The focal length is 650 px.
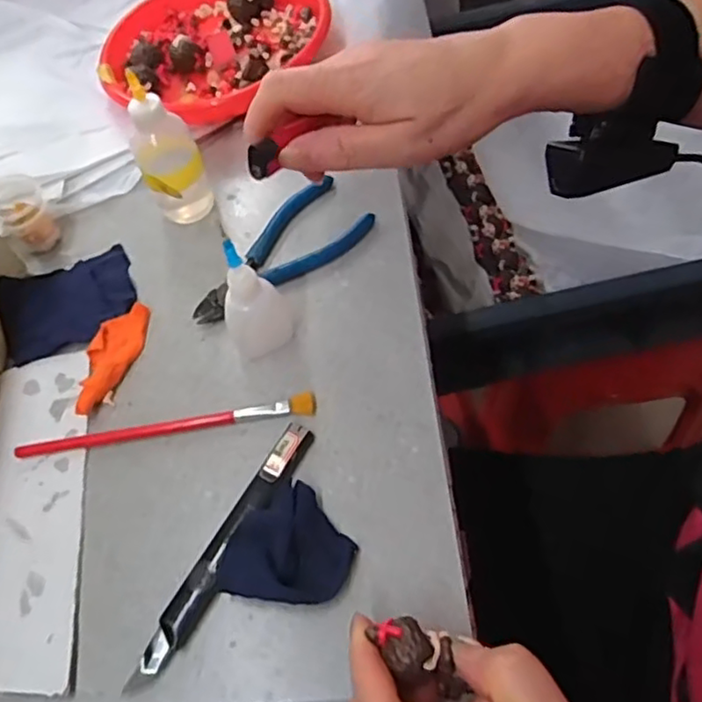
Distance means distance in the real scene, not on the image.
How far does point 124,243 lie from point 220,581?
241 mm

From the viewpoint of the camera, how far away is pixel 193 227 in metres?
0.435

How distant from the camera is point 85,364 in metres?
0.383

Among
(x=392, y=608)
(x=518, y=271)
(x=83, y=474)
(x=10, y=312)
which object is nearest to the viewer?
(x=392, y=608)

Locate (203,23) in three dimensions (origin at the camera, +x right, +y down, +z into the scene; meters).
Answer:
(-0.126, -0.281, 0.549)

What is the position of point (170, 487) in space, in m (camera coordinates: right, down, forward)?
(-0.096, 0.073, 0.344)

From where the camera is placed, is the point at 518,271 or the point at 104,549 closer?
the point at 104,549

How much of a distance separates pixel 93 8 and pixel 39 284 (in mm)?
294

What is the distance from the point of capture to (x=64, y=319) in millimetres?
400

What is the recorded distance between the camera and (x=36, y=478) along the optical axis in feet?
1.144

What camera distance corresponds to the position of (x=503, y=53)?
1.020 ft

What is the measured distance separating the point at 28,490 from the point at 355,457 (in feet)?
0.581

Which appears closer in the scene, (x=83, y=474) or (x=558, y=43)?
(x=558, y=43)

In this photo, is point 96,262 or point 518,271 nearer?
point 96,262

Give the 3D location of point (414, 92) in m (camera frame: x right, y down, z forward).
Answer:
(0.030, -0.123, 0.308)

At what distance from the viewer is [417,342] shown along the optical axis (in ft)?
1.226

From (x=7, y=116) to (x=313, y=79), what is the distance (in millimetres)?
318

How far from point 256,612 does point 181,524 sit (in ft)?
0.195

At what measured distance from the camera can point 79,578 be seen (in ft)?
1.055

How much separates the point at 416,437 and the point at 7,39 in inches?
19.08

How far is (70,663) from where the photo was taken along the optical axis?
0.298 m

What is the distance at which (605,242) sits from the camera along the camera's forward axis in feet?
1.917

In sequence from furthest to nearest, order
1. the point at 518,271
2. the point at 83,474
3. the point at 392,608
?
the point at 518,271
the point at 83,474
the point at 392,608
